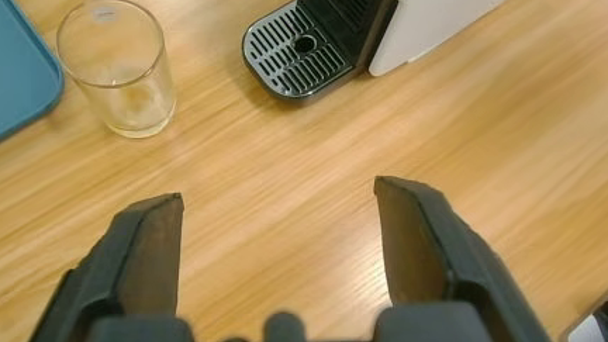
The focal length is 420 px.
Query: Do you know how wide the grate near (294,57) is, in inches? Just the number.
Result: 2.8
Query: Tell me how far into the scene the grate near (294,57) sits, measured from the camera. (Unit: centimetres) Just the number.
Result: 36.2
